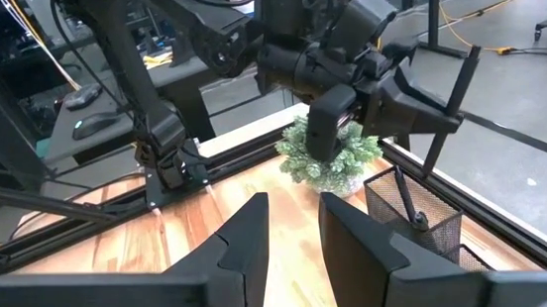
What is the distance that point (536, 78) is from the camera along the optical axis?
7.222 feet

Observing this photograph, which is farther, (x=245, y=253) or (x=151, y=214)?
(x=151, y=214)

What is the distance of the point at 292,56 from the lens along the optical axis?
0.344m

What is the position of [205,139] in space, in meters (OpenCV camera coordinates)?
(-0.209, -0.044, 0.982)

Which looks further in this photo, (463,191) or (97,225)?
(97,225)

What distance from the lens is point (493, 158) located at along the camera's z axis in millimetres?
1692

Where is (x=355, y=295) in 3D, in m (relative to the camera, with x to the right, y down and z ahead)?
(0.019, 0.033, 0.075)

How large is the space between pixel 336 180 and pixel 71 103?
1011mm

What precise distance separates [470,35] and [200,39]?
3406mm

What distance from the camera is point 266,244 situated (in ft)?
0.291

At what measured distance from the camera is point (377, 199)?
38.8cm

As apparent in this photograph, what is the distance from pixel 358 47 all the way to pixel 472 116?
6.894 ft

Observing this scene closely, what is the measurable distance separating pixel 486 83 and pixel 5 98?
389.4 cm

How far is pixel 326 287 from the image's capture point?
1.317ft

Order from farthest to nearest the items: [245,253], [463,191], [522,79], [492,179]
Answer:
[522,79] > [492,179] > [463,191] > [245,253]

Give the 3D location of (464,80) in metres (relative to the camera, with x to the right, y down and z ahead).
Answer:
(0.173, -0.066, 0.293)

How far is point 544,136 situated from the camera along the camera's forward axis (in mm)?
1741

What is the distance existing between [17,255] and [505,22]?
3.896 meters

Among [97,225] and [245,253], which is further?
[97,225]

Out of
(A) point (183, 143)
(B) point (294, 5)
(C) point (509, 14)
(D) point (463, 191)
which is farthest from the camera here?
(C) point (509, 14)

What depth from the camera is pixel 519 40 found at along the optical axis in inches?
105.16

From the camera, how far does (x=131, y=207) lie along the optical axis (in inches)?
24.12

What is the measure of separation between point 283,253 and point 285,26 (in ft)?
0.994
